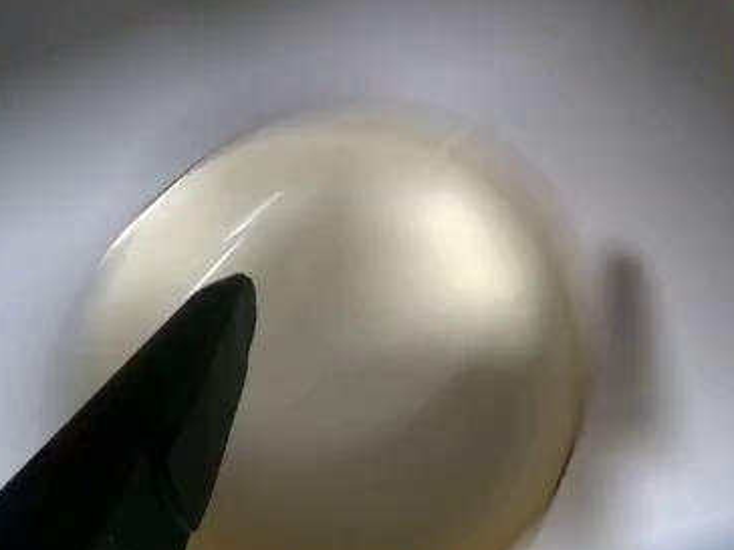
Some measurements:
please estimate depth for the point at (724, 337)
A rough figure will do. 17 centimetres.
Estimate, in the real 3D scene, the distance from the point at (577, 540) to the point at (718, 359). A rough figure will do. 6 centimetres.
the depth at the point at (708, 214)? A rough figure will do. 18 centimetres.
Is the separation between the point at (718, 359) and the camera under 38 centimetres? Yes.
what depth is the point at (57, 395) at
A rough figure will do. 24 centimetres.
From the camera's viewpoint, is the point at (700, 432) closer in than the point at (497, 55)? Yes.
Find the distance between the point at (577, 540) and the camera. A rough figure will do. 16 centimetres.
